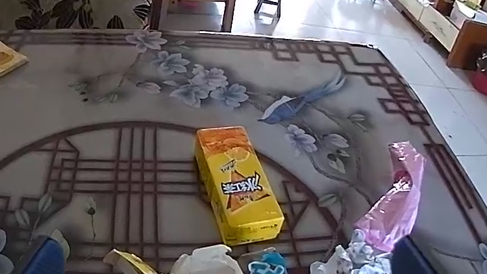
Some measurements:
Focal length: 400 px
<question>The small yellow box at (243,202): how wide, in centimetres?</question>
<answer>About 6.3 cm</answer>
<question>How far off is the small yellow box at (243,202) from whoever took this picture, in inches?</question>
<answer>About 14.9 in</answer>
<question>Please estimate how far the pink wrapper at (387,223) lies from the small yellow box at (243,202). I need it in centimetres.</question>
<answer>About 15.8 cm</answer>
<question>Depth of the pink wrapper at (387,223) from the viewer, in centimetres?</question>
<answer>About 39.3 cm</answer>
